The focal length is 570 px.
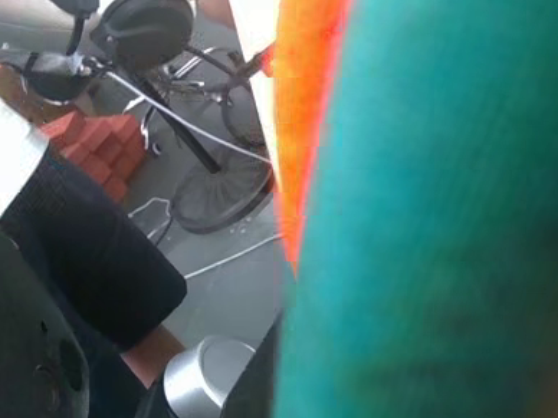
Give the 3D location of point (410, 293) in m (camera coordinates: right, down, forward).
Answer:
(0.016, 0.010, 0.067)

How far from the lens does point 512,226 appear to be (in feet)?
0.20

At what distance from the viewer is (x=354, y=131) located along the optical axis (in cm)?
6.6

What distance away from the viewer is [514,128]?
6.0 cm

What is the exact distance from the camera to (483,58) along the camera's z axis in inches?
2.33

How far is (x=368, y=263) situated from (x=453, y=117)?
0.065ft

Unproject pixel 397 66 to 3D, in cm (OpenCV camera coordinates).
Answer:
(1.3, -1.6, 6.2)

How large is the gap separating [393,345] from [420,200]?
0.02 m

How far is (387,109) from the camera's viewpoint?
63 mm

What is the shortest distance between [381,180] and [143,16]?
33.8 centimetres

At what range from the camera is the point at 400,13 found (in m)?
0.06

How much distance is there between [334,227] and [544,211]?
0.082ft

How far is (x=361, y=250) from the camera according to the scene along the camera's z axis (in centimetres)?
6.8

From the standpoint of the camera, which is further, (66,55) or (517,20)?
(66,55)

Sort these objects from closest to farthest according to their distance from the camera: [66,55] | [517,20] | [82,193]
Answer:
1. [517,20]
2. [66,55]
3. [82,193]

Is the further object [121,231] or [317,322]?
[121,231]

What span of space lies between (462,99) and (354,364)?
34 millimetres

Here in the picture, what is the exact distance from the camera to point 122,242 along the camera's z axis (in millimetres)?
824

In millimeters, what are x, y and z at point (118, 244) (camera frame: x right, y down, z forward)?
(-222, 51, 815)

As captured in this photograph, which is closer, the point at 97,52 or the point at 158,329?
the point at 97,52

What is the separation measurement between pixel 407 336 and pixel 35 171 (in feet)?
2.38

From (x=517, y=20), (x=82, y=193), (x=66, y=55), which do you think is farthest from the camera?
(x=82, y=193)

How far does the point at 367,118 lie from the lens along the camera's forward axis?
6.4cm
